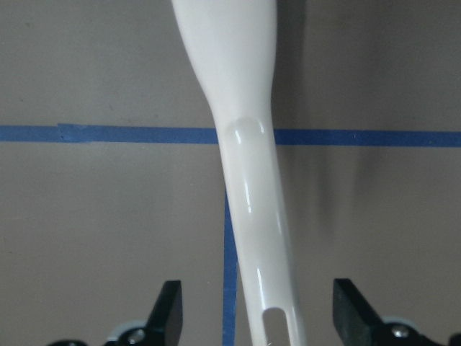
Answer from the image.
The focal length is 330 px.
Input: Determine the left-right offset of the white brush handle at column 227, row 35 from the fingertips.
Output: Left: 1.3cm
